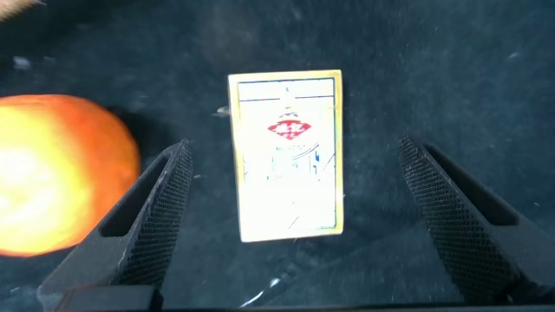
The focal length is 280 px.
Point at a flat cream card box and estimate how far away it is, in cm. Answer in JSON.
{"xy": [287, 156], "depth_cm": 16.0}
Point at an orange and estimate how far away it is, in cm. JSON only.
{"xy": [57, 173], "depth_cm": 10.7}
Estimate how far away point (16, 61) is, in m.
0.15
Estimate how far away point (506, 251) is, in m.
0.07
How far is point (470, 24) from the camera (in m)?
0.17
